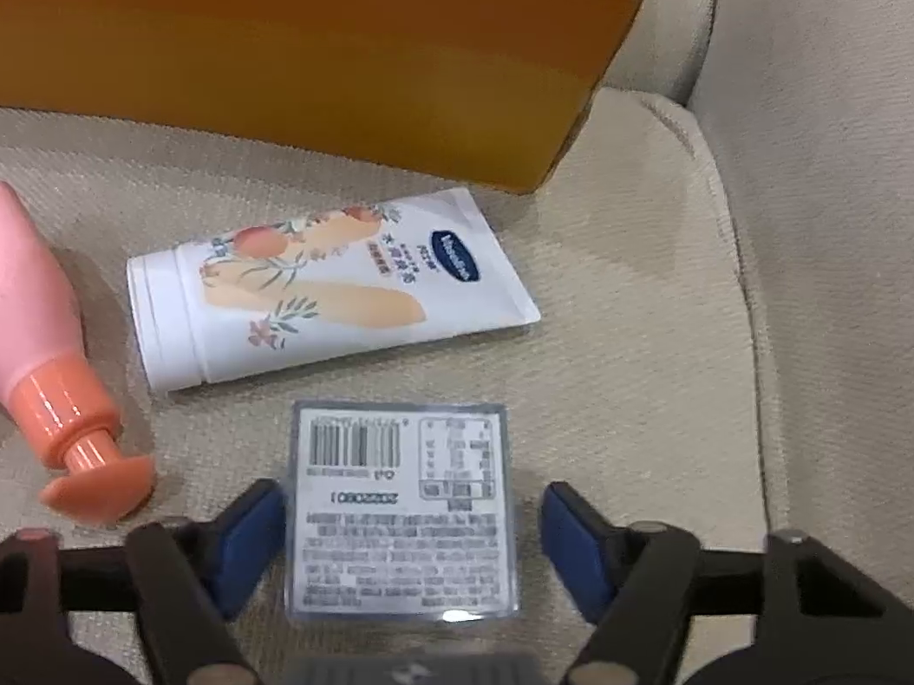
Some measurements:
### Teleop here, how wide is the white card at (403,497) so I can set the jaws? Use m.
0.038 m.

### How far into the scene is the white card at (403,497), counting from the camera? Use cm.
11.1 cm.

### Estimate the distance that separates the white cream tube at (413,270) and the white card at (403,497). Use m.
0.090 m.

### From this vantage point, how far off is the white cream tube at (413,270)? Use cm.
18.7 cm.

